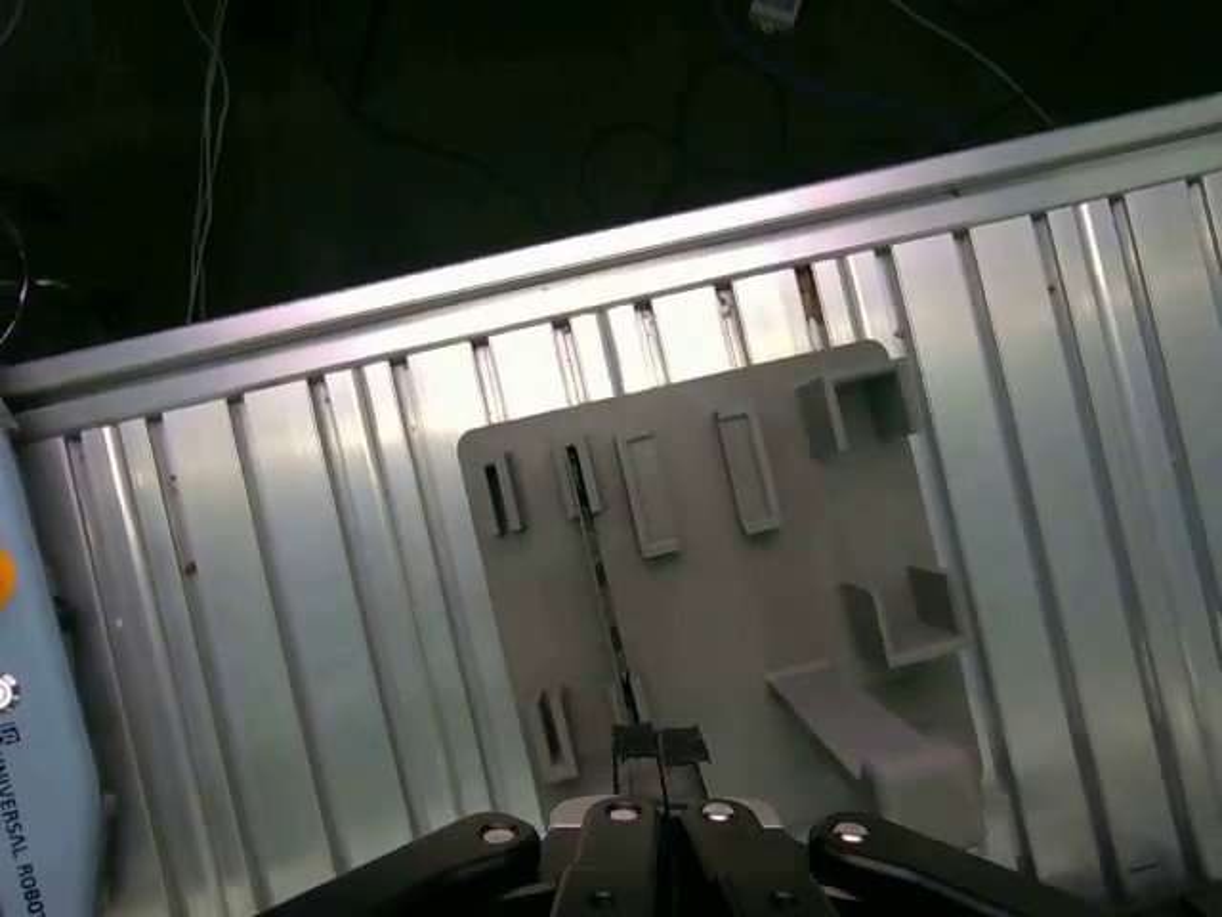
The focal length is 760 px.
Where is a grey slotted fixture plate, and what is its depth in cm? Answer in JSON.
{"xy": [787, 612], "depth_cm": 35.2}
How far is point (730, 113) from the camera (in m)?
1.19
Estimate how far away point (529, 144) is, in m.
1.18
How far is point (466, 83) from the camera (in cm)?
118.1
